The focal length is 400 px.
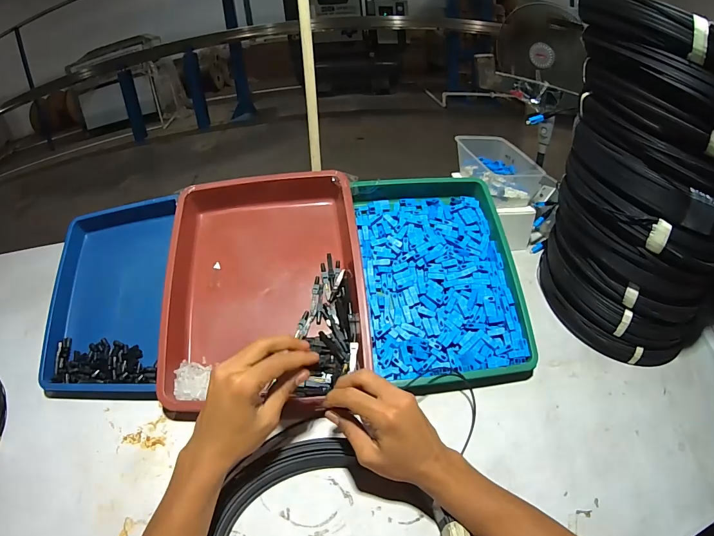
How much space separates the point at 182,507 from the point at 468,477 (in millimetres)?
256

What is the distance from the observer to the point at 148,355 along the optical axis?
1.629 ft

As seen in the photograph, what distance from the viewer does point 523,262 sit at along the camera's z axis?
67.6 cm

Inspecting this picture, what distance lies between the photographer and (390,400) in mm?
341

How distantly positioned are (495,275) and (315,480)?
36.8 cm

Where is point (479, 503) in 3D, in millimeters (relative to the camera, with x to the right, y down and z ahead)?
(117, 204, 296)

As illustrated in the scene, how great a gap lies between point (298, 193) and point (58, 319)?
0.472 metres

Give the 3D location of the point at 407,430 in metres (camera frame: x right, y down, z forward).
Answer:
(0.047, 0.140, 0.324)

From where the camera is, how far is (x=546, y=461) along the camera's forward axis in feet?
1.291

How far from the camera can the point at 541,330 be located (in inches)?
21.91

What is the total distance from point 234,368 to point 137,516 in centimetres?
23.3

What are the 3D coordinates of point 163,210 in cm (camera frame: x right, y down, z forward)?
(-30.8, -9.8, 58.1)

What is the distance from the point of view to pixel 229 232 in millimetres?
598

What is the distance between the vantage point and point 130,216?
580 millimetres

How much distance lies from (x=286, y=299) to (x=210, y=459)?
0.276 m

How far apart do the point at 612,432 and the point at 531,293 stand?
270 mm

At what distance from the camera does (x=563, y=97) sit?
0.693 m

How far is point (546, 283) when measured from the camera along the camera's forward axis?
0.604m
